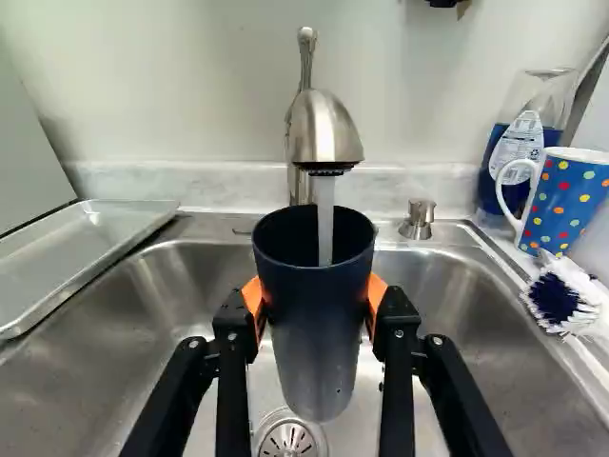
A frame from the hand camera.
The estimated depth of the sink @ (x=484, y=332) from the camera is 29.2 centimetres.
The camera is separated from the spot at pixel (x=225, y=229) by 41.6 centimetres.
Seen from the camera, of the spot at pixel (x=113, y=77) and the spot at pixel (x=355, y=407) the further one is the spot at pixel (x=113, y=77).
Of the spot at pixel (x=400, y=55) and the spot at pixel (x=80, y=280), the one farther from the camera is the spot at pixel (x=400, y=55).
Between the spot at pixel (x=186, y=73) and the spot at pixel (x=110, y=401), the lens is nearest to the spot at pixel (x=110, y=401).
The drain @ (x=289, y=438) is at a depth of 33.3 centimetres.
